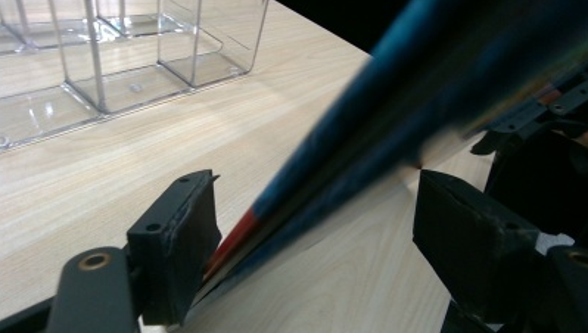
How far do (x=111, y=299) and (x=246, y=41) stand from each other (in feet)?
1.097

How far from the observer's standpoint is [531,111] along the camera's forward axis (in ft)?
0.626

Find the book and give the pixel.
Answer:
(423, 102)

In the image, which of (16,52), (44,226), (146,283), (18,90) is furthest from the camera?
(16,52)

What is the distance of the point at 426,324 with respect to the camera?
189 mm

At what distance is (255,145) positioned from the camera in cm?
25.8

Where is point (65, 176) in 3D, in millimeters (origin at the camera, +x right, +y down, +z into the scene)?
(-134, 6, 186)

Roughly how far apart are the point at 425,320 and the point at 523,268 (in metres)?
0.150

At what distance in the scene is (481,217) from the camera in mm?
68

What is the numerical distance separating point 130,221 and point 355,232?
14.4cm

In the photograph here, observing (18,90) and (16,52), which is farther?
(16,52)

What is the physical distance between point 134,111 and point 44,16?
15.3 cm

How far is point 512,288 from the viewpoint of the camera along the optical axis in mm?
65

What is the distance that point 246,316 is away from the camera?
162 millimetres

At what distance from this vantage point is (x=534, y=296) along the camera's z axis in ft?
0.205

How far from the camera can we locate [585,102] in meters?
0.188

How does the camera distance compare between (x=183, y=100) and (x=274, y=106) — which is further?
(x=274, y=106)

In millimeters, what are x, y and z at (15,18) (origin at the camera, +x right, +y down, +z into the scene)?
(-241, -128, 274)
